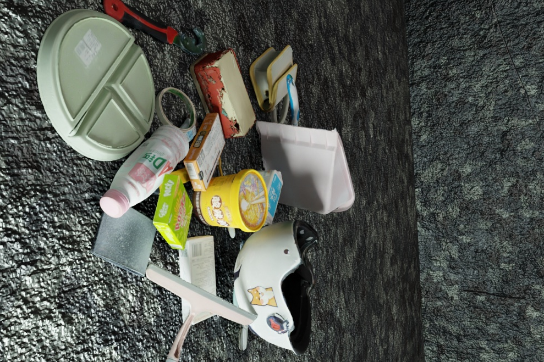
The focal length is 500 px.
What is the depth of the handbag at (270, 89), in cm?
125.4
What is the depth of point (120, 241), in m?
0.794
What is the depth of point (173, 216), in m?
0.840
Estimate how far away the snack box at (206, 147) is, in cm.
96.7
